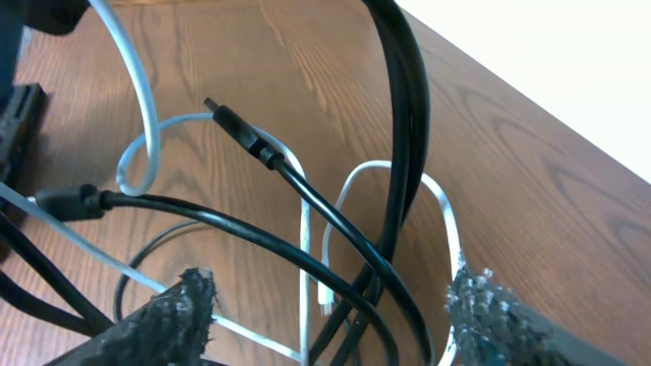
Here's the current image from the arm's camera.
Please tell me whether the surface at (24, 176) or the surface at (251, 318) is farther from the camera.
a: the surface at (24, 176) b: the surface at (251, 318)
a: the surface at (24, 176)
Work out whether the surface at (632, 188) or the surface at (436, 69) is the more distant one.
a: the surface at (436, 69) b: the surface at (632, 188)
a: the surface at (436, 69)
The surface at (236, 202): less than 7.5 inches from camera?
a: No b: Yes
a: No
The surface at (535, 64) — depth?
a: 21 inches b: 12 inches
a: 21 inches
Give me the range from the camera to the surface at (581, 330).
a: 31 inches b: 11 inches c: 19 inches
b: 11 inches
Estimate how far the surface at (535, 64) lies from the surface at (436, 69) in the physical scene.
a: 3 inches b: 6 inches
b: 6 inches
